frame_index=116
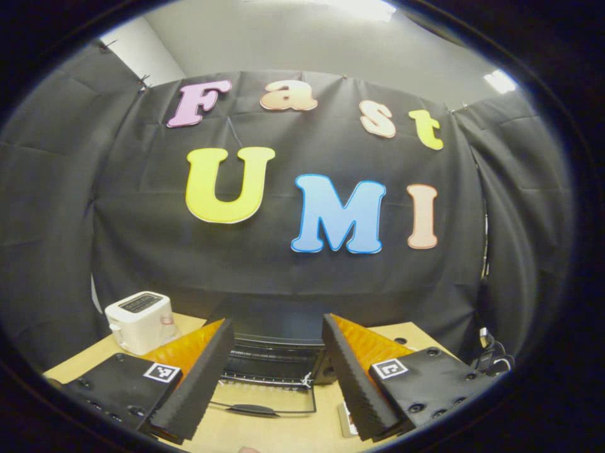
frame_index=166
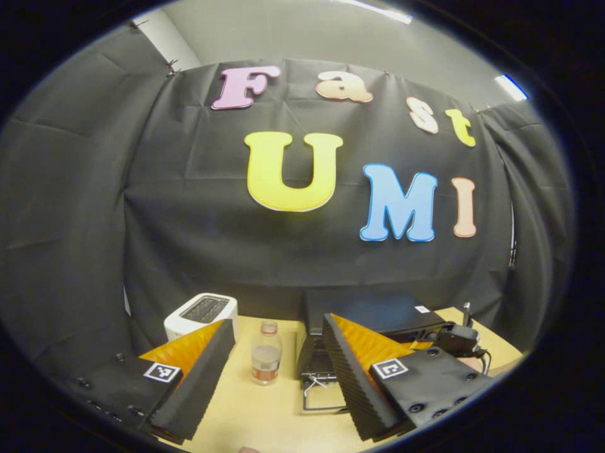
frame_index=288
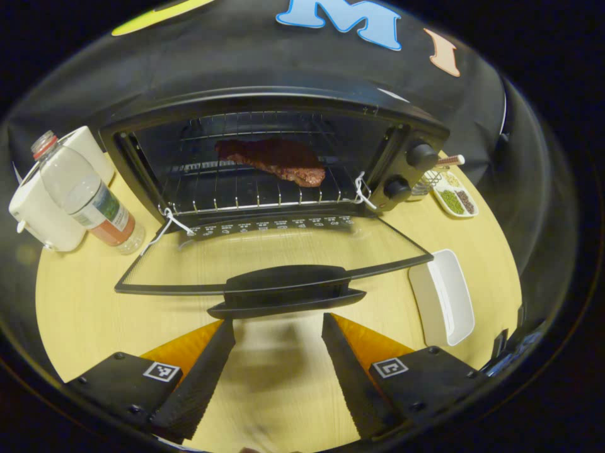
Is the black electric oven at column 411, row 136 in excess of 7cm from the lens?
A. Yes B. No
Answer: A.
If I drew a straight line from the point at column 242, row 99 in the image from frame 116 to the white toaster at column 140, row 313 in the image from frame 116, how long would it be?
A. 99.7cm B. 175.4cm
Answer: A.
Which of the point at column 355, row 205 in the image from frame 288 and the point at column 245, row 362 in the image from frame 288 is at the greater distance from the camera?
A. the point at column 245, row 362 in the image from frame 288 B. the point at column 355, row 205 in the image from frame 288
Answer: B.
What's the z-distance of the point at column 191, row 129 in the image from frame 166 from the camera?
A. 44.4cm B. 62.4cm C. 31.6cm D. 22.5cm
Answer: B.
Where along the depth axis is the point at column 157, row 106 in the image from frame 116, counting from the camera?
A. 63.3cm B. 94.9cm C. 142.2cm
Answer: A.
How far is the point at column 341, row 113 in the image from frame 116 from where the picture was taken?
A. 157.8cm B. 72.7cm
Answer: B.
